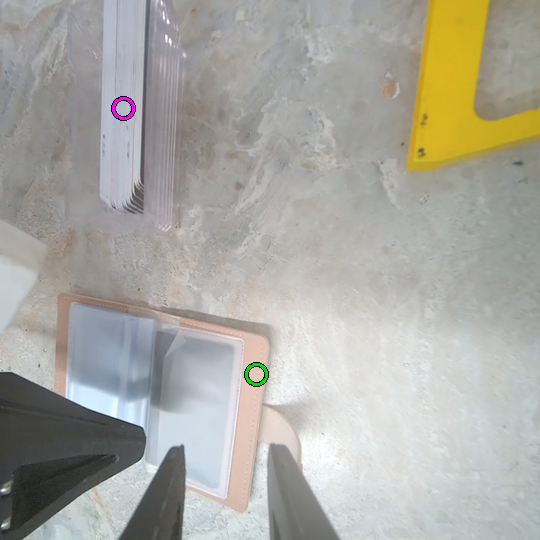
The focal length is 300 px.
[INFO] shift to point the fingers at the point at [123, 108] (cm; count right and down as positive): [-4, -9]
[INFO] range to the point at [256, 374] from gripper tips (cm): 9
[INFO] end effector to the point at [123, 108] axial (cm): 8
